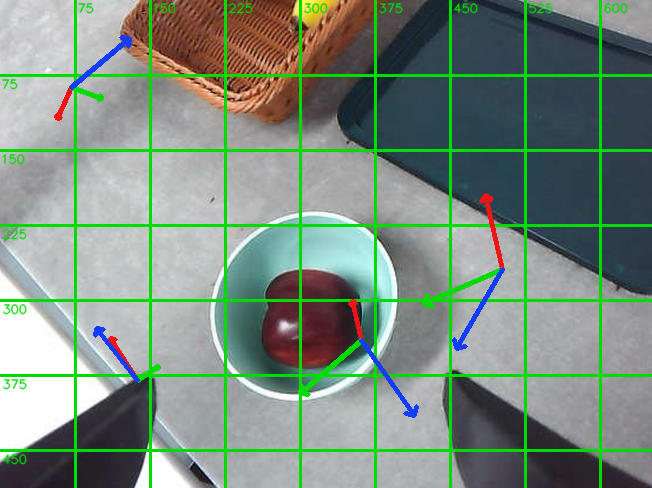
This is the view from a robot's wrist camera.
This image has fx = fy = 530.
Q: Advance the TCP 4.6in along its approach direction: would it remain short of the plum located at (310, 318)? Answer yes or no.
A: yes
